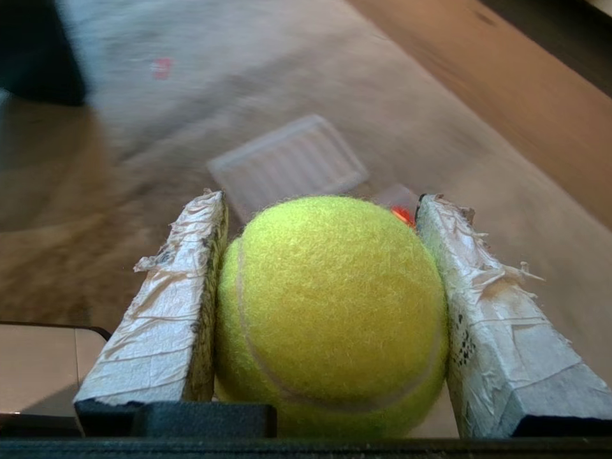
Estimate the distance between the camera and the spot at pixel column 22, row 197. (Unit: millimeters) 783 mm
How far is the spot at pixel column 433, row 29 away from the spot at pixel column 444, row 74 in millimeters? 160 mm
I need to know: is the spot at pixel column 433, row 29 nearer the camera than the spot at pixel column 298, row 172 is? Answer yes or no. no
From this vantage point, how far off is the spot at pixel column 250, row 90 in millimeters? 932 mm
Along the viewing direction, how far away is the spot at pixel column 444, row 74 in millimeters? 989 mm
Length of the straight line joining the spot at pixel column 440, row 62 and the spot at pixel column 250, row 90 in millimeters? 466 mm
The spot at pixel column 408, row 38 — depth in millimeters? 1040 mm
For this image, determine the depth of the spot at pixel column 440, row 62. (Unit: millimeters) 1007 mm
